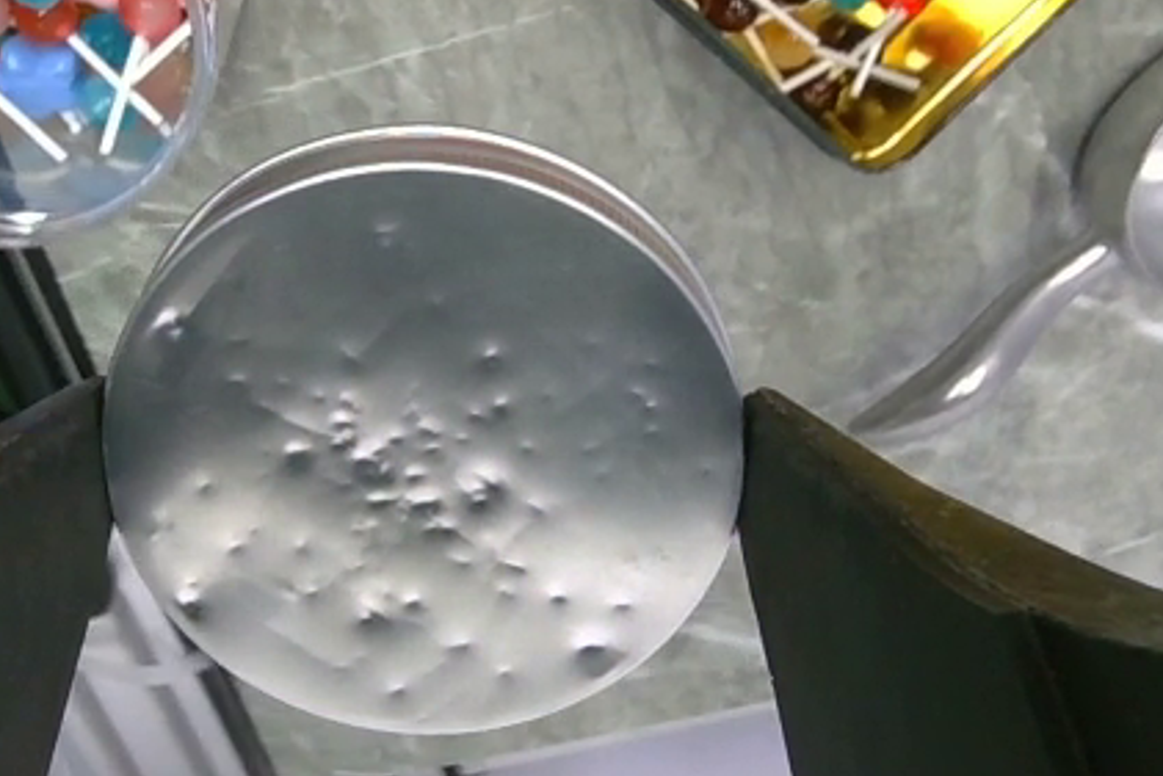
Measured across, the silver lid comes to 79 mm.
